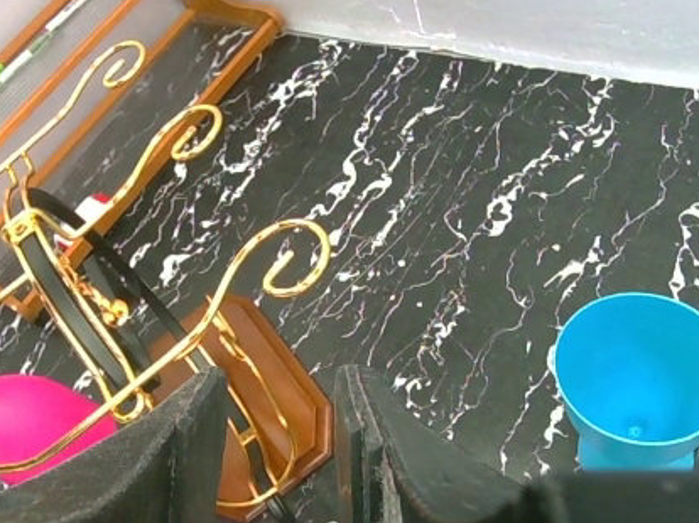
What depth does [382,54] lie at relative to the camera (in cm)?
78.5

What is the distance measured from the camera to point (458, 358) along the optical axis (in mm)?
551

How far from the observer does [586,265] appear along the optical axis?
1.836 feet

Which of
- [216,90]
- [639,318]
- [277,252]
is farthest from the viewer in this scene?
[216,90]

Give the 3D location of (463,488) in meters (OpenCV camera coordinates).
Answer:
(0.013, 0.027, 0.077)

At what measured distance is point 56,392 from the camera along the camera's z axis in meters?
0.43

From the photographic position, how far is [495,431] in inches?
20.04

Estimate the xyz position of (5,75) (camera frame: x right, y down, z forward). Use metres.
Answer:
(-0.391, -0.212, 0.746)

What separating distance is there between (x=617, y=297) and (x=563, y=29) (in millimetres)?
395

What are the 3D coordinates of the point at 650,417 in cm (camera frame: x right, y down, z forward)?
(18.8, 9.8, 41.7)

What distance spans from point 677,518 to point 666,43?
67.7 cm

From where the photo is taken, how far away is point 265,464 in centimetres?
53.0

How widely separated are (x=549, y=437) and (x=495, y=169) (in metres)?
0.26

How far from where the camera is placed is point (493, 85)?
70.3 cm

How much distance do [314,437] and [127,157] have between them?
479 millimetres

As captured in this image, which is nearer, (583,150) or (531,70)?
(583,150)

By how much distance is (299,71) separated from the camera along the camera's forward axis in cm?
81.8

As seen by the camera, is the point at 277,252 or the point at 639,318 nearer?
the point at 639,318

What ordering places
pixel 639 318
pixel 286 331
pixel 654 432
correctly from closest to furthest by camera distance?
pixel 639 318 → pixel 654 432 → pixel 286 331

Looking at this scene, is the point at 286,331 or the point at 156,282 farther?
the point at 156,282

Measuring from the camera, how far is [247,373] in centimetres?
59.2

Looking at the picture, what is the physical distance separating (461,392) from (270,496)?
0.17 metres

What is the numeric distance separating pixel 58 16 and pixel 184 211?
0.28 m
